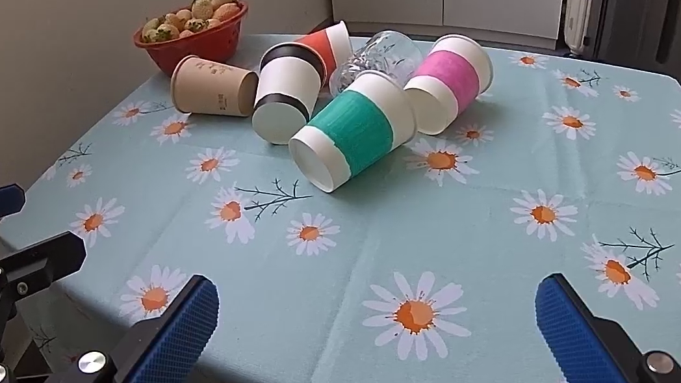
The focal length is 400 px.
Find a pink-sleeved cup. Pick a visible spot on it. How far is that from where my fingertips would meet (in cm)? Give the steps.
Where the fingertips would meet: at (377, 281), depth ≈ 12.9 cm
Pink-sleeved cup: at (456, 71), depth ≈ 36.6 cm
Forward = object depth − fingertip depth = 36.6 − 12.9 = 23.7 cm
Right of the fingertips ≈ 7.7 cm
Down from the fingertips ≈ -13.1 cm
Straight-line distance = √(forward² + right² + down²) = √(23.7² + 7.7² + (-13.1)²) = 28.2 cm
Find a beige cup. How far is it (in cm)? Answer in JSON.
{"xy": [203, 86], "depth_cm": 40.3}
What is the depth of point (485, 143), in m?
0.370
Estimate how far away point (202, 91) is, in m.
0.405
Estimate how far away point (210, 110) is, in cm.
41.8
